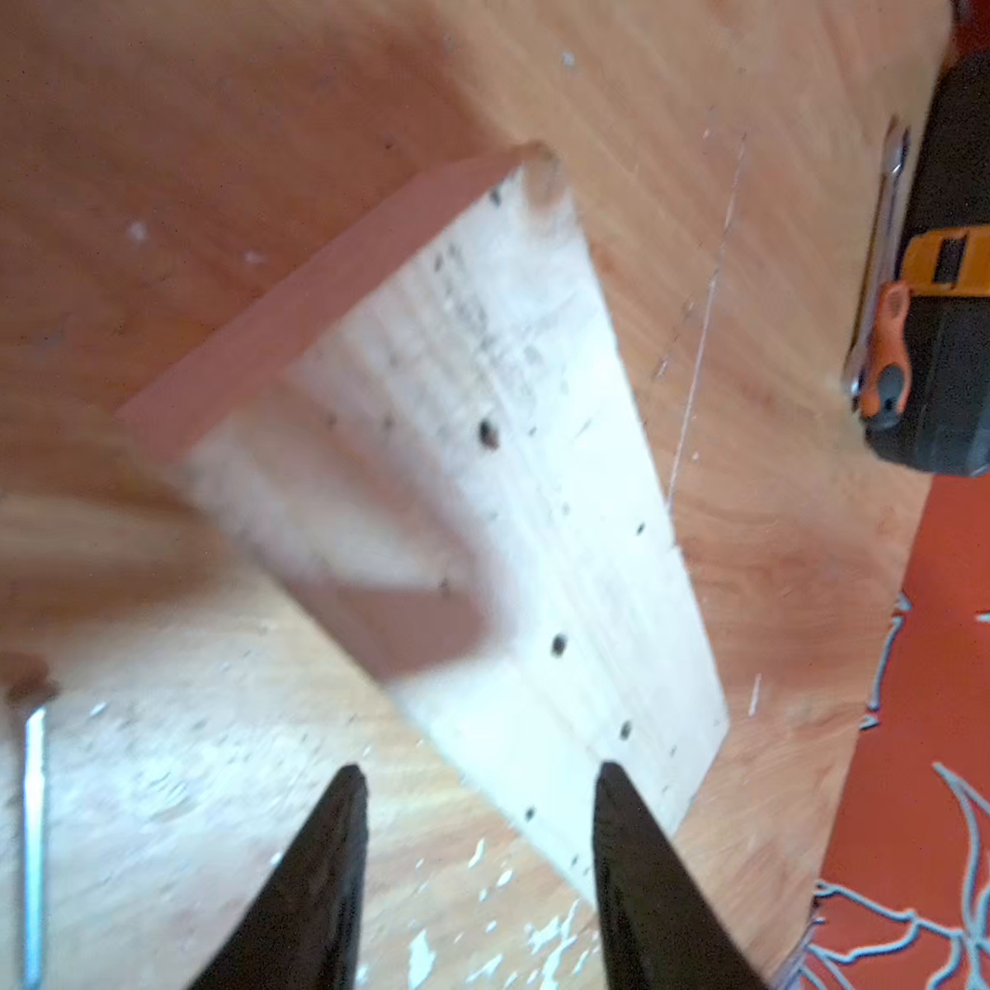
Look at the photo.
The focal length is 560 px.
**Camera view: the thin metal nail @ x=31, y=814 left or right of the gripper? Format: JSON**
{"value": "left"}

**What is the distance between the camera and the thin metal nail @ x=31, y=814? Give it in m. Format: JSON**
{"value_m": 0.097}

